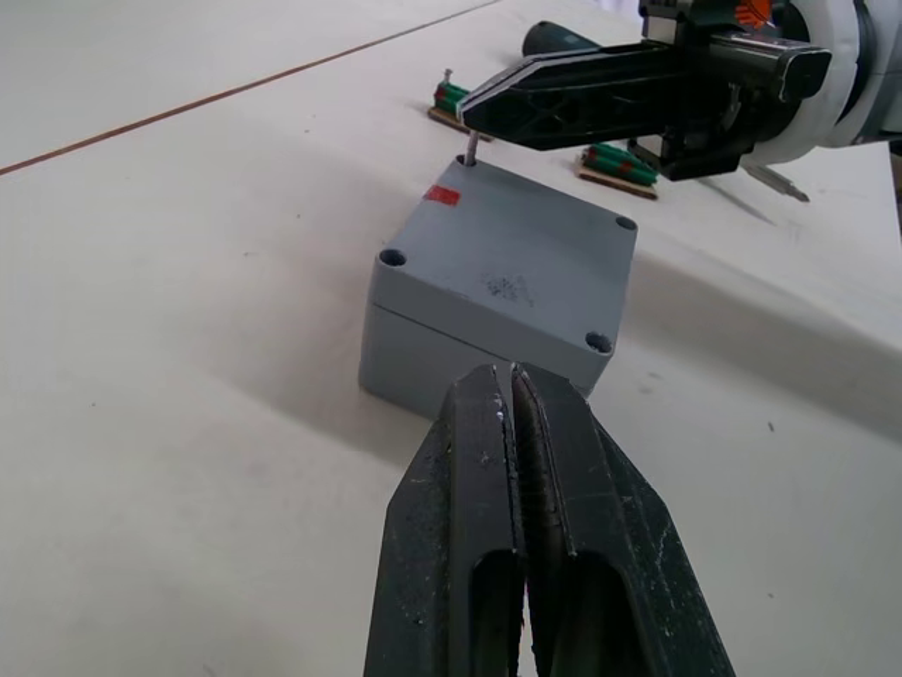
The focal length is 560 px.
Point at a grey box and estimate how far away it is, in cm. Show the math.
Position in the image: (505, 271)
Opposite edges: (376, 258), (612, 350)
Span in pixels = √((612 − 376)² + (350 − 258)²) = 253 px
Physical span ≈ 7.2 cm
Depth = focal length × physical span ÷ span in pixels = 560 × 7.2 ÷ 253 = 15.9 cm
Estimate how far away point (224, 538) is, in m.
0.14
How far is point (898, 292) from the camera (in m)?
0.34
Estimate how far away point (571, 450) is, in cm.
6.9
